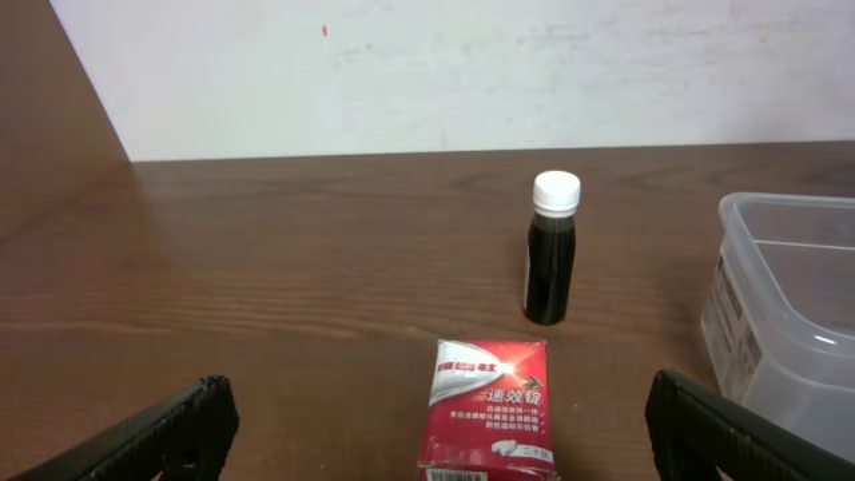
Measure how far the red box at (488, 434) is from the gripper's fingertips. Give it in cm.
14.5 centimeters.
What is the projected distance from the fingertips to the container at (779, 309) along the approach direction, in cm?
9.1 centimeters.
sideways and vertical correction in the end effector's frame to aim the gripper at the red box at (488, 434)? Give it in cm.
3.0 centimeters to the right / 11.4 centimeters down.
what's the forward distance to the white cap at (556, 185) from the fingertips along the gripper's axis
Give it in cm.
19.8 centimeters.
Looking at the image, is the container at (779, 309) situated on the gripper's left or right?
Right.
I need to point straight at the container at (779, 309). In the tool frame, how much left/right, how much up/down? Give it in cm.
15.9 centimeters to the right / 4.1 centimeters down.
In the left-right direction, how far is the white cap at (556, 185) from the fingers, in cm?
8.1 centimeters to the right.
